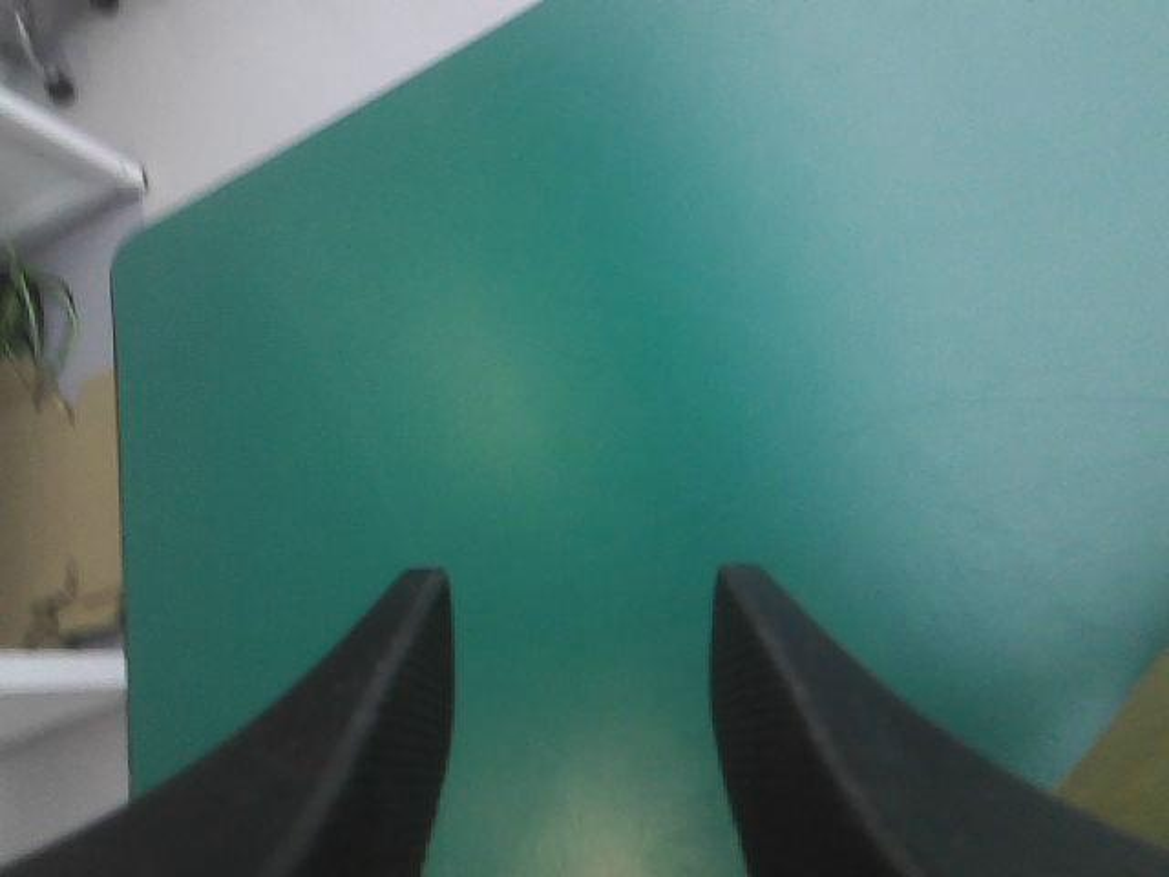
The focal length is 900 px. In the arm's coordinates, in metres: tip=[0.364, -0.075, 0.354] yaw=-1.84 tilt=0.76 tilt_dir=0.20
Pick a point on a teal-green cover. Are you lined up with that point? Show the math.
Teal-green cover: pixel (729, 276)
Spot straight below the gripper: (858, 650)
Error right in the picture: about -0.039 m
Error up in the picture: about 0.173 m
Picture right, in the arm's axes = (cos(yaw), sin(yaw)) = (cos(-1.84), sin(-1.84)) = (-0.266, -0.964)
Picture up, in the arm's axes = (-sin(yaw), cos(yaw)) = (0.964, -0.266)
Move = error right * picture right + error up * picture up = -0.039 * (-0.266, -0.964) + 0.173 * (0.964, -0.266) = (0.177, -0.008) m
New position = tip + move = (0.364, -0.075) + (0.177, -0.008) = (0.541, -0.083) m
Length of the move = sqrt(0.177^2 + (-0.008)^2) = 0.177 m
Lined up (within 0.02 m)? 0.177 >= 0.02, so no
